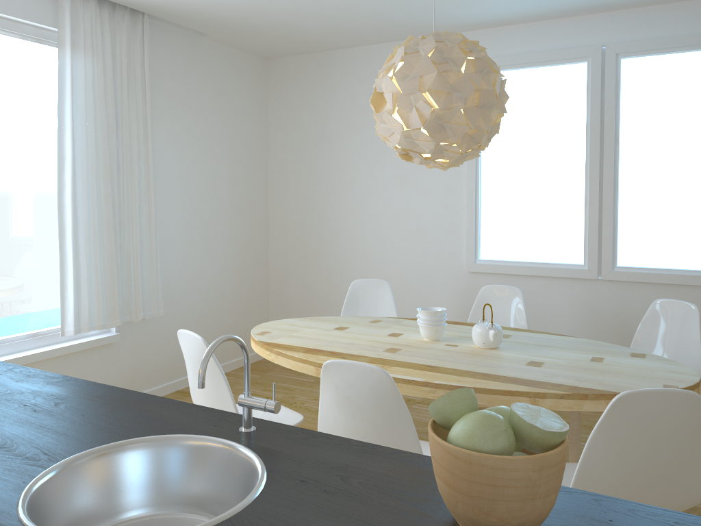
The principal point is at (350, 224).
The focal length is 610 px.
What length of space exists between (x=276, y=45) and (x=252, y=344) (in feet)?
9.08

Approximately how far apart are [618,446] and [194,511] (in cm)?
123

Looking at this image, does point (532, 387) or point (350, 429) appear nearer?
point (350, 429)

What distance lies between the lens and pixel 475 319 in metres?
3.85

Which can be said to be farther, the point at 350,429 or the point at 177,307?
the point at 177,307

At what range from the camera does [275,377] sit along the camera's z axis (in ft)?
16.1

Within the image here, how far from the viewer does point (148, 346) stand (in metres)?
4.32

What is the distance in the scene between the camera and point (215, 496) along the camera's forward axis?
1199 mm

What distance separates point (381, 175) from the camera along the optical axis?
195 inches

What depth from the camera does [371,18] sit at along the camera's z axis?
4.22m

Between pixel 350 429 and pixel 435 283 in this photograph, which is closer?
pixel 350 429

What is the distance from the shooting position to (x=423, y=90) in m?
2.60

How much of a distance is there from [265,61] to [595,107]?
284 centimetres

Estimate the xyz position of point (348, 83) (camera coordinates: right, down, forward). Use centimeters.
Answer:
(-1, -118, 507)

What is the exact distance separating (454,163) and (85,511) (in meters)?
2.16

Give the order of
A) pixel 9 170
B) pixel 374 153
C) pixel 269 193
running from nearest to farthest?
pixel 9 170 < pixel 374 153 < pixel 269 193

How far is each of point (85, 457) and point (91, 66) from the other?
125 inches

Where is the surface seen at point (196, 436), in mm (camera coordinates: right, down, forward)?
(-315, 432, 1237)

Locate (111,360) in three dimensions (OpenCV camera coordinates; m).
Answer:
(-1.60, 0.91, 4.04)

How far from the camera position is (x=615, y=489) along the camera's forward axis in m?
1.81

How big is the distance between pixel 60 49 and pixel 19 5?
31cm

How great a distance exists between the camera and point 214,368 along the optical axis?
240cm

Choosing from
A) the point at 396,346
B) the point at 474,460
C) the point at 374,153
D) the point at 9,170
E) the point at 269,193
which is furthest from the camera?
the point at 269,193
